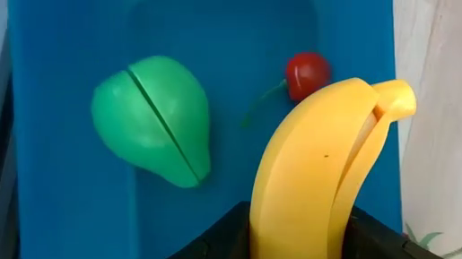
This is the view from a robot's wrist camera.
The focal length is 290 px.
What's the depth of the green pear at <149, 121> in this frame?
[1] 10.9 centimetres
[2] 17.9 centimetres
1
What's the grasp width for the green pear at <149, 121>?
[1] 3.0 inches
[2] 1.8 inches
2
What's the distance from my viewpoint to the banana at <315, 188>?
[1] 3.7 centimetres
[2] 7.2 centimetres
2
